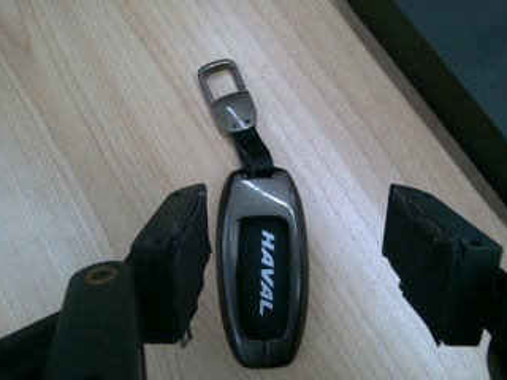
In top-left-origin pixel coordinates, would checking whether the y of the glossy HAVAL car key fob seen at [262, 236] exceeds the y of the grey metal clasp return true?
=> yes
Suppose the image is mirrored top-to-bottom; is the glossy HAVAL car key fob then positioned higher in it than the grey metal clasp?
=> yes
